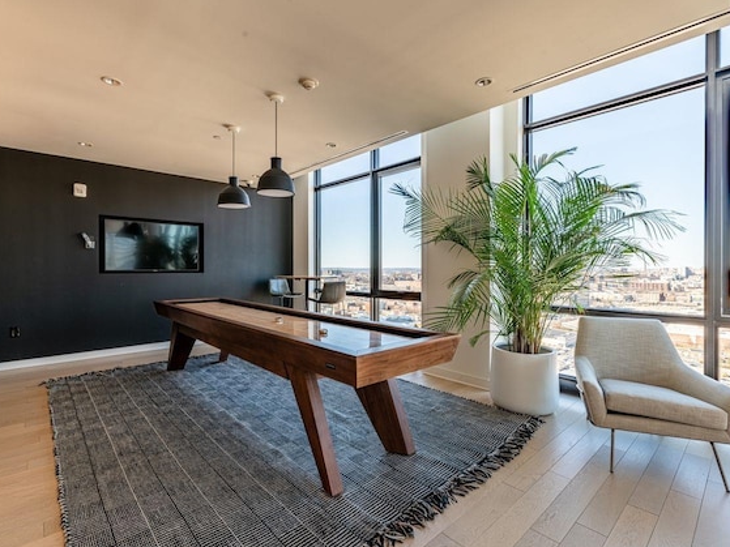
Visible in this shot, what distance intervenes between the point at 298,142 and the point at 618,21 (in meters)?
2.92

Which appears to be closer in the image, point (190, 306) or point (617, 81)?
point (617, 81)

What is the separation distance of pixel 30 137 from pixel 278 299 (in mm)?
3831

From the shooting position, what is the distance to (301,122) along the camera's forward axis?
11.5ft

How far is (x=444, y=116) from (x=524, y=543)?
10.1 feet

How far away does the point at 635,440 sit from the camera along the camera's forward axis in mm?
2686

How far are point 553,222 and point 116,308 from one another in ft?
17.1

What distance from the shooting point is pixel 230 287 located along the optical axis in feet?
19.4

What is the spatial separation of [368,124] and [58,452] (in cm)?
350

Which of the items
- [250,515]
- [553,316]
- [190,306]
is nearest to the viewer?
[250,515]

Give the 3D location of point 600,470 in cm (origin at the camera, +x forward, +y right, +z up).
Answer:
(230, 140, -118)

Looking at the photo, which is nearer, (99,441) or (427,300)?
(99,441)

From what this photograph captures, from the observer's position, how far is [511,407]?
3.10 meters

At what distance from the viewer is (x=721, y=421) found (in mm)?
2115

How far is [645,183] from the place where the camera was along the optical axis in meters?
3.26

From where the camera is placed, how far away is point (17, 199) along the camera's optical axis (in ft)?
13.5

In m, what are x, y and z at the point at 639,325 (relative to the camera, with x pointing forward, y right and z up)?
(2.85, 2.01, -0.38)

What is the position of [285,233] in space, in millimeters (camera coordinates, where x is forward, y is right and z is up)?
(6600, -1441, 726)

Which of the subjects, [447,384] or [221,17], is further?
[447,384]

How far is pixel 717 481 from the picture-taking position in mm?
2211

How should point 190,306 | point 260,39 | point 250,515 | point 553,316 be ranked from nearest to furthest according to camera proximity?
point 250,515 → point 260,39 → point 553,316 → point 190,306

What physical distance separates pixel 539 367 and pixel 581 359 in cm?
34

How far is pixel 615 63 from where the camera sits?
2586 millimetres
